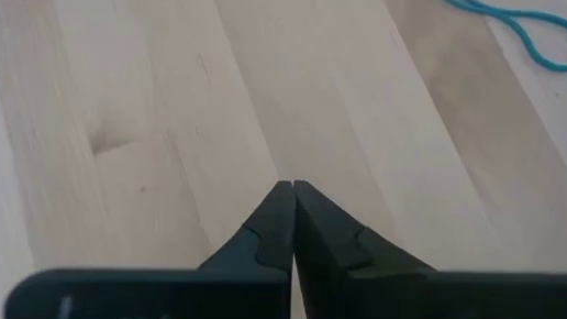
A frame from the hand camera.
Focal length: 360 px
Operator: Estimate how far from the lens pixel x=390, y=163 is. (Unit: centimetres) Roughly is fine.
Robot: 19 cm
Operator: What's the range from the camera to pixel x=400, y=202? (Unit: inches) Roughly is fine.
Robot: 8 in
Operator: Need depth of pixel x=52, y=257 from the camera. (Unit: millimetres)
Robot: 184 mm
